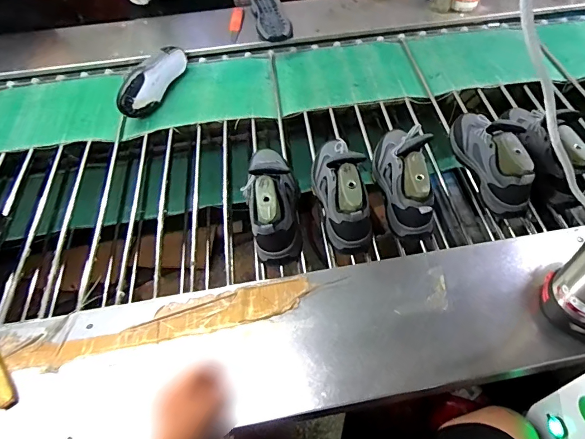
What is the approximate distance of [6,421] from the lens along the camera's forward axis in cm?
65.1

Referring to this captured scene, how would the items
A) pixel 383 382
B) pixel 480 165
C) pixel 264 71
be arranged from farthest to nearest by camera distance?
pixel 264 71 > pixel 480 165 > pixel 383 382

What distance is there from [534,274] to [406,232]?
0.806ft

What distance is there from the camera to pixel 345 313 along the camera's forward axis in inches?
27.15

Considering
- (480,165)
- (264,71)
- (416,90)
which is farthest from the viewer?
(264,71)

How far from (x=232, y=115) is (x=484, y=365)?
83.9cm

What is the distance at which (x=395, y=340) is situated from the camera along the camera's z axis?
660 mm

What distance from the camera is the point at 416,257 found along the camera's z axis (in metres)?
0.740

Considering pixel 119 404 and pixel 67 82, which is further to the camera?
pixel 67 82

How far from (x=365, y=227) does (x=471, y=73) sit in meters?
0.660

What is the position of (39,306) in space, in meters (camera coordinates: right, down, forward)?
(-0.675, 0.236, 1.153)

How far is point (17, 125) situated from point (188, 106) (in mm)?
410

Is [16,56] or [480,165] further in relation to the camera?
[16,56]

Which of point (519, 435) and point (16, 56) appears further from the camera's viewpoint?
point (16, 56)

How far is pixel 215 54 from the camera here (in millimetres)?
1227

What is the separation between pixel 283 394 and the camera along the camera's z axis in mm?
638

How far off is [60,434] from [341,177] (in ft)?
1.988

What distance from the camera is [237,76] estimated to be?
1.189 m

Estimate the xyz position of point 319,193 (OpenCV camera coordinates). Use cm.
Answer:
(5.9, -5.5, 84.7)

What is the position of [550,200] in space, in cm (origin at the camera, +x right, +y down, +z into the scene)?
(55.4, -4.0, 81.0)

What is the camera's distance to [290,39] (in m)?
1.201

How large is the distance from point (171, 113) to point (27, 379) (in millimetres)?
671

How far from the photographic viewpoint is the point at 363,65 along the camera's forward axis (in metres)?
1.164
